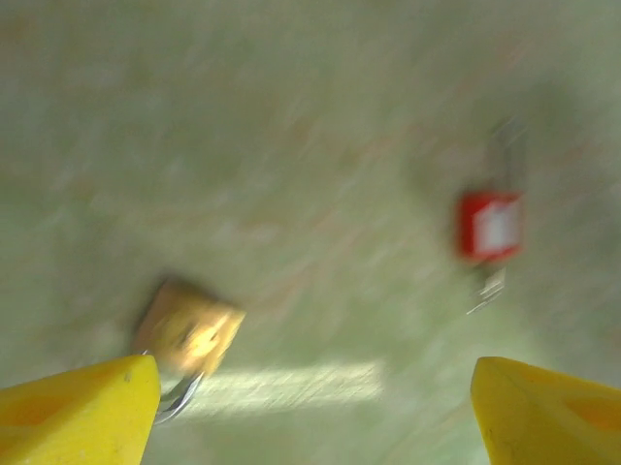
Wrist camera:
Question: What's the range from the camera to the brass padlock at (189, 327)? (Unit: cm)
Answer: 20.3 cm

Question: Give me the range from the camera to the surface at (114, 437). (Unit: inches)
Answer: 2.8 in

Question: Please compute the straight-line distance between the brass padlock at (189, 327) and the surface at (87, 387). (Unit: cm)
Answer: 13.8 cm

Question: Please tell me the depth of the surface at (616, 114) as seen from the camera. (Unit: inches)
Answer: 13.6 in

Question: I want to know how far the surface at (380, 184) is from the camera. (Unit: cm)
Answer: 26.1 cm

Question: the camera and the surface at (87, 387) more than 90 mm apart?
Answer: no

